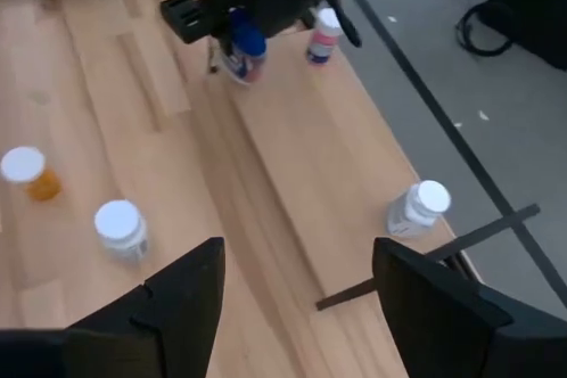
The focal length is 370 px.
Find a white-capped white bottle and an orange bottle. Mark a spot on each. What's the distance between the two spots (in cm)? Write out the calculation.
White-capped white bottle: at (419, 207), depth ~ 41.3 cm
Orange bottle: at (24, 170), depth ~ 41.3 cm
Difference in the image plane ~ 44.6 cm
Depth difference = 41.3 - 41.3 = 0.0 cm
Straight-line distance = sqrt(difference in the image plane**2 + depth difference**2) = sqrt(44.6**2 + 0.0**2) = 44.6 cm
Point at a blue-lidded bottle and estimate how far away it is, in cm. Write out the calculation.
Location: (244, 62)
Edge pixels: (231, 44), (266, 51)
Apparent size = sqrt((266 - 231)**2 + (51 - 44)**2) = 36 px
Actual size ~ 4.6 cm
Distance = focal length * actual size / apparent size = 370 * 4.6 / 36 = 47.3 cm
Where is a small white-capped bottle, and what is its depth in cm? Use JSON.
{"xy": [120, 224], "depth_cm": 37.7}
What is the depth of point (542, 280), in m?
1.481
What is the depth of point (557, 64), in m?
2.018
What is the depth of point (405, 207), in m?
0.428
